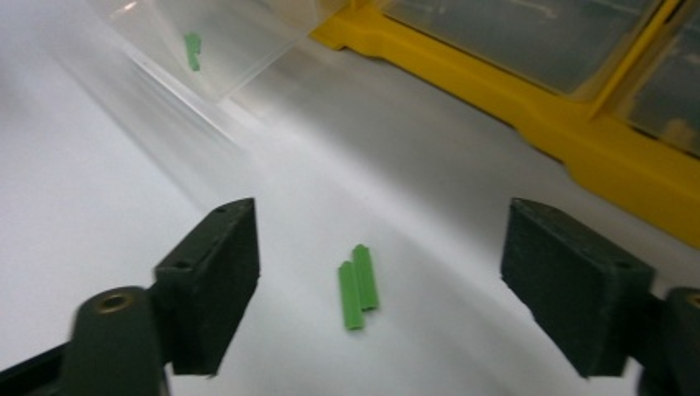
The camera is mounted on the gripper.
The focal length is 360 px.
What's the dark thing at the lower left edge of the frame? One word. Gripper
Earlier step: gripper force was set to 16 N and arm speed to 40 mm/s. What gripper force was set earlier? 16 N
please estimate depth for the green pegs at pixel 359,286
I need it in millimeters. The camera sees the green pegs at pixel 359,286 at a depth of 134 millimeters.
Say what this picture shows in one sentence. Two open dark gripper fingers are over a pale surface with a pair of small green pieces between them, near a clear plastic container and a yellow-framed case.
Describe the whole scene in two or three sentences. A gripper with two dark fingers is open above a whitish surface, with two thin green pieces lying side by side between the fingers. A clear plastic container at the upper left has a bit of green showing in it or through it. At the upper right is a yellow frame with clear or greyish panels.
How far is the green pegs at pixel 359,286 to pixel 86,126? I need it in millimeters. Pixel 86,126 lies at a distance from the green pegs at pixel 359,286 of about 177 millimeters.
